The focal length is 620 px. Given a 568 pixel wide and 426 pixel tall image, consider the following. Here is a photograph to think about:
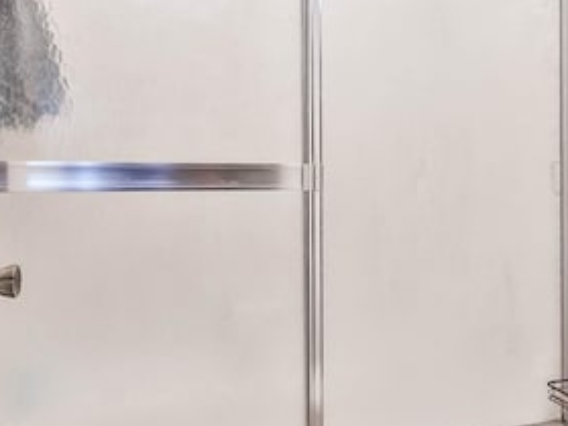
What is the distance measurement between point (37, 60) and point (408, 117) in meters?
0.80

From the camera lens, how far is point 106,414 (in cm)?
134

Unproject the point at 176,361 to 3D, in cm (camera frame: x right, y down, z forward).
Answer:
(-22, 30, 136)

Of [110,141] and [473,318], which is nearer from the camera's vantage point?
[110,141]

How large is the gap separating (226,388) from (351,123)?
0.64m

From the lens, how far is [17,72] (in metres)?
1.22

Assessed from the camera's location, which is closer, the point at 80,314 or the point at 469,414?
the point at 80,314

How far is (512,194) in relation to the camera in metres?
1.52

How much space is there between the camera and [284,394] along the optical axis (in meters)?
1.42

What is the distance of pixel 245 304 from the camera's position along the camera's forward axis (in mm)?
1375

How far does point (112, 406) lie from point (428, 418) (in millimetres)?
725

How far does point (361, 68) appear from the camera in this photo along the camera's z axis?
1398 mm

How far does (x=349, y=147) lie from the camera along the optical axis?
55.4 inches

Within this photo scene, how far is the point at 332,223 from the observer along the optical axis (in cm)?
141

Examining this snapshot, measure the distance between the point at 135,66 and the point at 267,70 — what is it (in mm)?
273

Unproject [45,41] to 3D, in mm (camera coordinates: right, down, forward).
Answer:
(-456, -336, 1231)

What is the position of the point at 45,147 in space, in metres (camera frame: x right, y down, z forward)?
(-0.45, -0.13, 1.25)

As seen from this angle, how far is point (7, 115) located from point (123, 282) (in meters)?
0.39

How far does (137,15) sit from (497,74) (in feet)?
2.85

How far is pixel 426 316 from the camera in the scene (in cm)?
150

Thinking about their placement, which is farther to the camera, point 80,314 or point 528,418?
point 528,418
